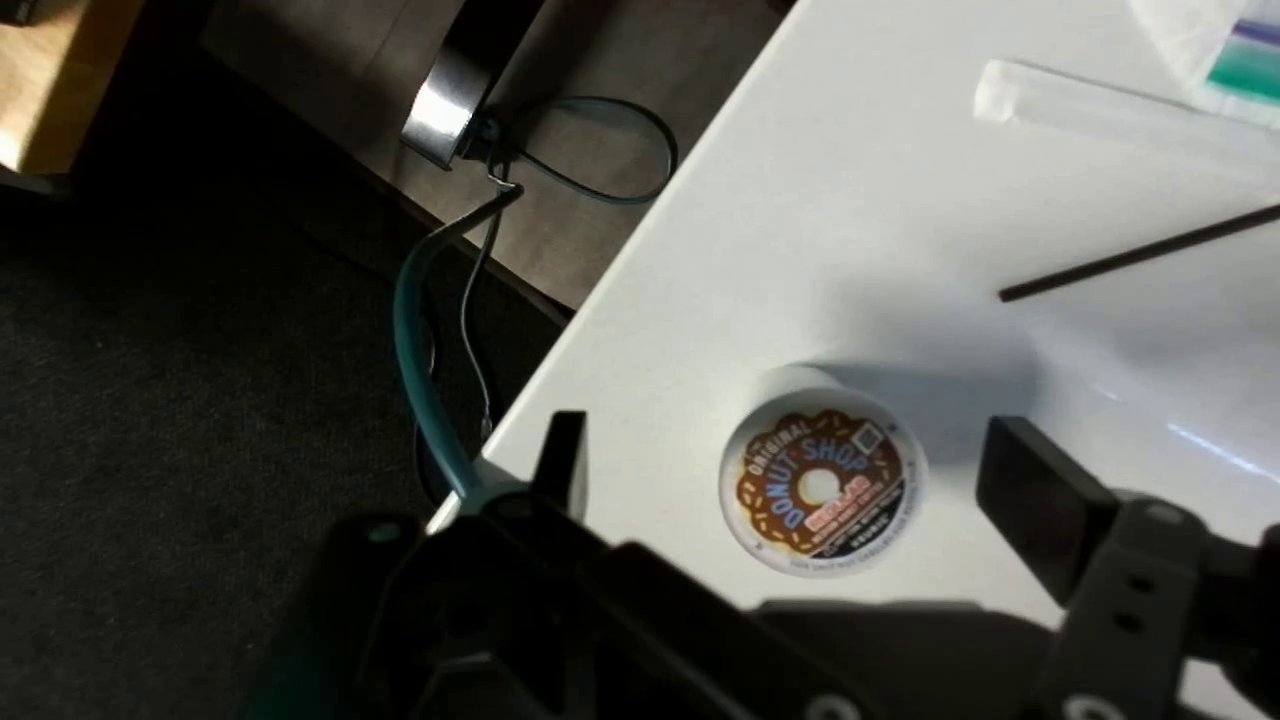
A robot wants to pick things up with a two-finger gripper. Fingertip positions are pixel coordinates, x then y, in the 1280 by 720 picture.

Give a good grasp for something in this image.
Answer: [[684, 486], [934, 397]]

